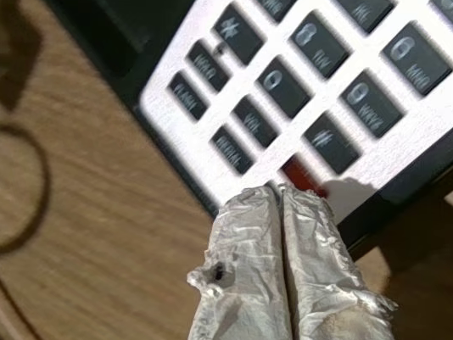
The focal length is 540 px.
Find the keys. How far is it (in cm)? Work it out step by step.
Position in the image: (328, 41)
Endpoints: (301, 25), (338, 67)
Size in the image = sqrt((338 - 301)^2 + (67 - 25)^2) = 56 px
True size: about 1.5 cm
Depth = focal length * true size / size in the image = 540 * 1.5 / 56 = 14.5 cm
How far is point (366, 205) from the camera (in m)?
0.145
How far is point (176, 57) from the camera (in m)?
0.168
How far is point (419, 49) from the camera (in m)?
0.124
